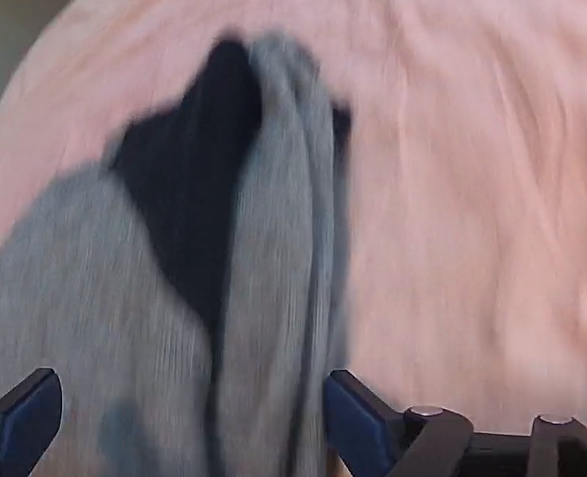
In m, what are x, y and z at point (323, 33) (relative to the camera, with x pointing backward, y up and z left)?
(-0.260, 0.092, -0.016)

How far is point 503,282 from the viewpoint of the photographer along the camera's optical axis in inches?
5.97

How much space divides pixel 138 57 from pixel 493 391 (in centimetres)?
36.4

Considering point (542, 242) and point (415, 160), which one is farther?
point (415, 160)

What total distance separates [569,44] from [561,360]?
0.099 m

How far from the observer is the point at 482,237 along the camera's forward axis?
162 mm

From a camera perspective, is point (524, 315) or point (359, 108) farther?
point (359, 108)

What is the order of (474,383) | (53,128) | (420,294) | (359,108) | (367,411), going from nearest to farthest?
1. (367,411)
2. (474,383)
3. (420,294)
4. (359,108)
5. (53,128)

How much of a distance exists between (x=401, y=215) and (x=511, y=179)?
0.036 m

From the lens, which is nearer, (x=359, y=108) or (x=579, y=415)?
(x=579, y=415)

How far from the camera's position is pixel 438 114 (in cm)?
19.0

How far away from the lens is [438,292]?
0.163m

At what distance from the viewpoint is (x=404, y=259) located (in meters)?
0.173

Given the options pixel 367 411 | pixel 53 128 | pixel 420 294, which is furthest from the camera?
pixel 53 128

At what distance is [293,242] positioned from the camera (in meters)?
0.181

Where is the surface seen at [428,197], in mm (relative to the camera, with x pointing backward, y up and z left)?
(-178, 12, -41)

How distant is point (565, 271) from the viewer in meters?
0.141

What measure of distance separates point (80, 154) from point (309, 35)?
21.6 cm

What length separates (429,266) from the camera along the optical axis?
16.8 cm

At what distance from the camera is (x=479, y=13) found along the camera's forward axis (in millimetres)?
198

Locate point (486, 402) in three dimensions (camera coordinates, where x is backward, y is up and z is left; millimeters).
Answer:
(-137, -39, -48)

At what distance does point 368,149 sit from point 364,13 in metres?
0.078
